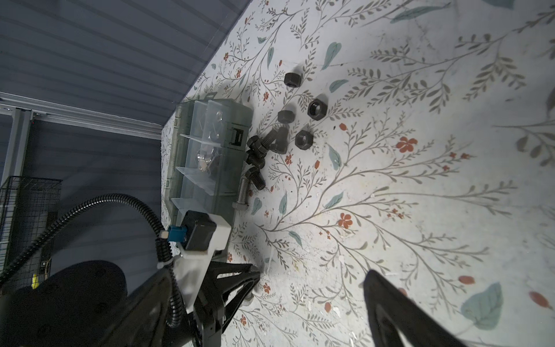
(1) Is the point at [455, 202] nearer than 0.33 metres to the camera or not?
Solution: yes
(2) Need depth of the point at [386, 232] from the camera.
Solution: 180 millimetres
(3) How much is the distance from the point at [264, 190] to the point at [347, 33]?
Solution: 219 millimetres
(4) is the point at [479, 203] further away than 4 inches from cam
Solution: yes
